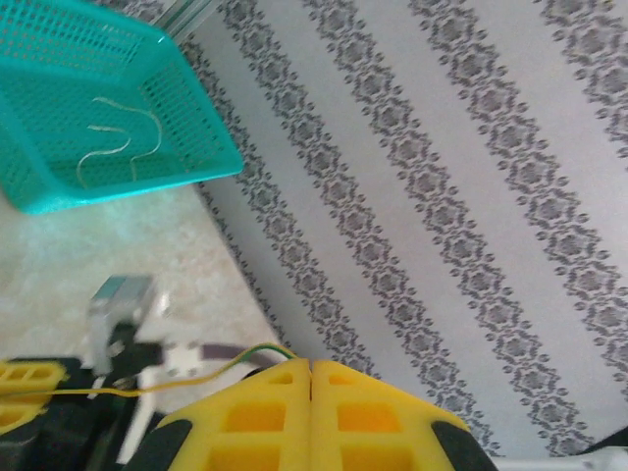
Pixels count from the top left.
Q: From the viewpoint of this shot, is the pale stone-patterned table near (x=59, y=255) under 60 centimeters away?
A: yes
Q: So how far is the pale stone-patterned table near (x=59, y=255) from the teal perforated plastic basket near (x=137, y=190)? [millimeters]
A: Around 114 millimeters, point to point.
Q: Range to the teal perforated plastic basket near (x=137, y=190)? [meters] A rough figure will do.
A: Roughly 0.41 meters.
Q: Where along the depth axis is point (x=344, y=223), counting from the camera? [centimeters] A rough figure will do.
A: 67 centimeters or so.
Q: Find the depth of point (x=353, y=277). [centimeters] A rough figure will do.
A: The camera is 68 centimeters from point (x=353, y=277).
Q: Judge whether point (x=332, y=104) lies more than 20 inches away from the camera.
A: yes
